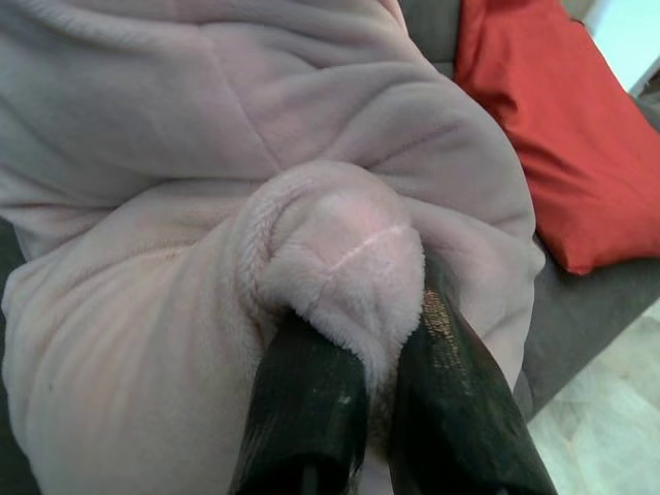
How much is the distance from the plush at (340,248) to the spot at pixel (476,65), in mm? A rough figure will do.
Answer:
807 mm.
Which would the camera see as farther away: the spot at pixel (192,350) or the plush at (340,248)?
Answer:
The spot at pixel (192,350).
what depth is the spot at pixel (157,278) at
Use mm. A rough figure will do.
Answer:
103 mm.
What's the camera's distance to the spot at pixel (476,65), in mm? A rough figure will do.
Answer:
755 mm.
